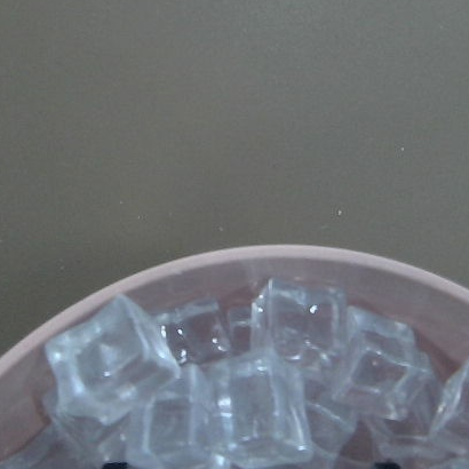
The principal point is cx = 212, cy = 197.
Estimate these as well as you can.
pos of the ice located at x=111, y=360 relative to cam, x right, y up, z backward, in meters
(-0.030, -0.048, -0.158)
